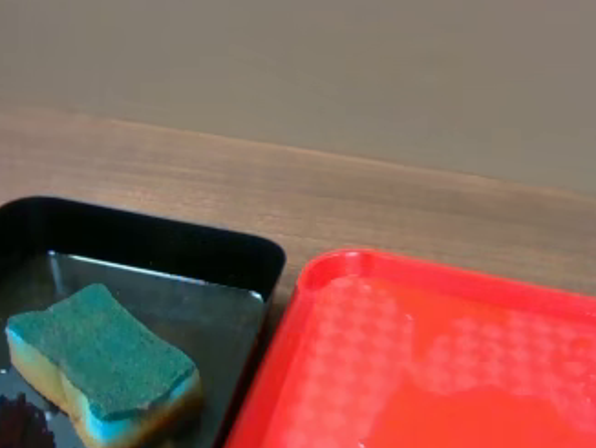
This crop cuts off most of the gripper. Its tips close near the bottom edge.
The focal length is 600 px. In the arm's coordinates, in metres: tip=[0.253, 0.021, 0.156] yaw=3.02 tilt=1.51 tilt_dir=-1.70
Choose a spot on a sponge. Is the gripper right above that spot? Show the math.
Sponge: pixel (99, 366)
Spot straight below the gripper: below the picture
Offset right in the picture: about -0.099 m
Offset up in the picture: about 0.144 m
Picture right, in the arm's axes = (cos(yaw), sin(yaw)) = (cos(3.02), sin(3.02)) = (-0.993, 0.121)
Picture up, in the arm's axes = (-sin(yaw), cos(yaw)) = (-0.121, -0.993)
Move = offset right * picture right + offset up * picture up = -0.099 * (-0.993, 0.121) + 0.144 * (-0.121, -0.993) = (0.081, -0.155) m
Goal = tip + move = (0.253, 0.021) + (0.081, -0.155) = (0.334, -0.134) m
Distance to move = sqrt(0.081^2 + (-0.155)^2) = 0.175 m
Lined up (within 0.02 m)? 0.175 >= 0.02, so no
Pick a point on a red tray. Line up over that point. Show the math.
Red tray: pixel (457, 388)
Spot straight below the gripper: below the picture
Offset right in the picture: about 0.088 m
Offset up in the picture: about 0.185 m
Picture right, in the arm's axes = (cos(yaw), sin(yaw)) = (cos(3.02), sin(3.02)) = (-0.993, 0.121)
Picture up, in the arm's axes = (-sin(yaw), cos(yaw)) = (-0.121, -0.993)
Move = offset right * picture right + offset up * picture up = 0.088 * (-0.993, 0.121) + 0.185 * (-0.121, -0.993) = (-0.110, -0.173) m
Goal = tip + move = (0.253, 0.021) + (-0.110, -0.173) = (0.143, -0.152) m
Distance to move = sqrt((-0.110)^2 + (-0.173)^2) = 0.205 m
Lined up before the move (within 0.02 m)? 0.205 >= 0.02, so no
